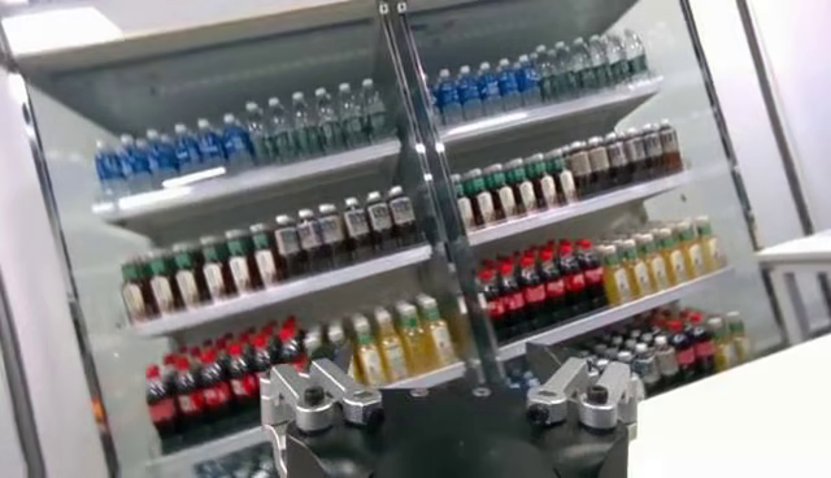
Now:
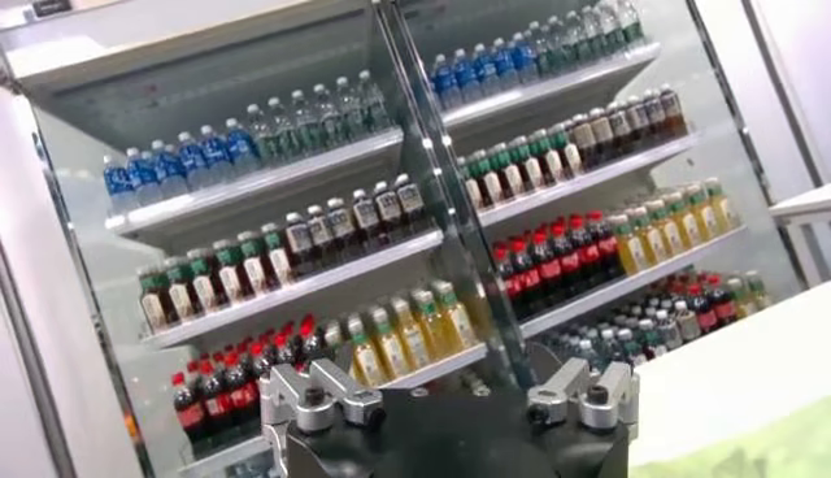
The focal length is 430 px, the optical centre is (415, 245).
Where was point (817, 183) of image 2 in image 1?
[807, 232]
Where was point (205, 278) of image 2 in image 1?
[189, 273]
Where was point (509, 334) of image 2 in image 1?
[488, 355]
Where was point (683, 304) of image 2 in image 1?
[663, 339]
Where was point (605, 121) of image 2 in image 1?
[603, 150]
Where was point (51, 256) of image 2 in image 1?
[36, 233]
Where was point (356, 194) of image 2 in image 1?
[348, 201]
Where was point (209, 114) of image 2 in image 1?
[208, 107]
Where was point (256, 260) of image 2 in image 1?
[242, 259]
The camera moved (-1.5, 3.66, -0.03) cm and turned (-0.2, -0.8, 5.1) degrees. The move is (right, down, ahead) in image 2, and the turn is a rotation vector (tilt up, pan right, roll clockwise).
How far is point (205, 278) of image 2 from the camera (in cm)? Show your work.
In image 1: (189, 273)
Lens distortion: small
Corrected for the turn = (189, 273) rotated by (0.2, 0.8, -5.1) degrees = (200, 291)
Parallax in y = 291 − 278 = 13 px
Pixels from centre = 291 − 245 = 46 px
Depth = (focal length × move down − pixels from centre × move ahead) / parallax = (430 × 3.66 − 46 × (-0.03)) / 13 = (1573.8 − (-1.38)) / 13 = 1575.18 / 13 = 121.2 cm
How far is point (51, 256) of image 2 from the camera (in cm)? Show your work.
In image 1: (36, 233)
Lens distortion: small
Corrected for the turn = (36, 233) rotated by (0.2, 0.8, -5.1) degrees = (47, 265)
Parallax in y = 265 − 256 = 9 px, too small to triangulate
Estimated depth ≈ 170.8 cm
